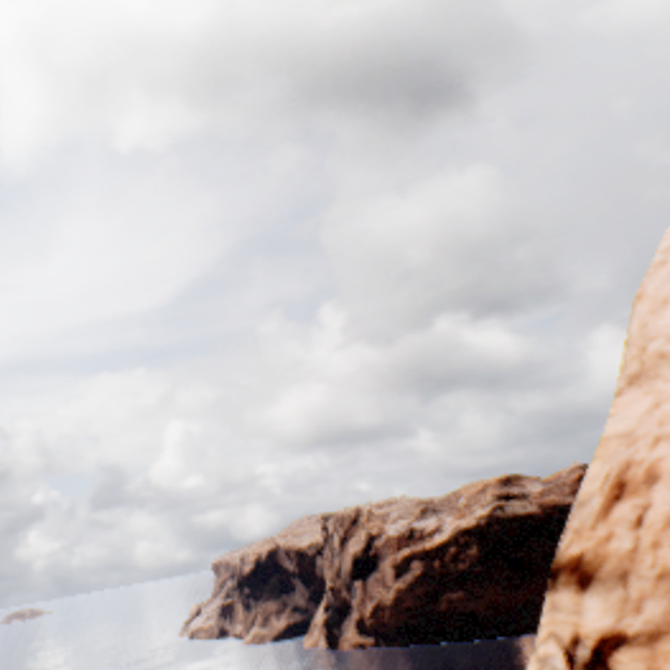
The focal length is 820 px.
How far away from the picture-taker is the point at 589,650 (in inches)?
1563

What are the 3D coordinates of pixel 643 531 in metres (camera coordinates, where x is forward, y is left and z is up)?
(40.46, -13.18, -8.52)

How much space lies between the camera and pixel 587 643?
131ft

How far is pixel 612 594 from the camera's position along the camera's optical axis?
40.3 m

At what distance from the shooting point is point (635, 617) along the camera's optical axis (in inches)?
1549

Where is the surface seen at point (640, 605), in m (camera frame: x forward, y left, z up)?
(39.38, -12.61, -11.43)

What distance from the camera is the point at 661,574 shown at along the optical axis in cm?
3931

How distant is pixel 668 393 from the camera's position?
42.5 meters

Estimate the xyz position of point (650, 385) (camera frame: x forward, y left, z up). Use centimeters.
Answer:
(4376, -1486, -221)

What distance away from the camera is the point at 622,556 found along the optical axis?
133ft

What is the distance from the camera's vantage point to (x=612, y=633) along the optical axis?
3955 centimetres

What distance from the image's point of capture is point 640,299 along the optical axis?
46095 mm
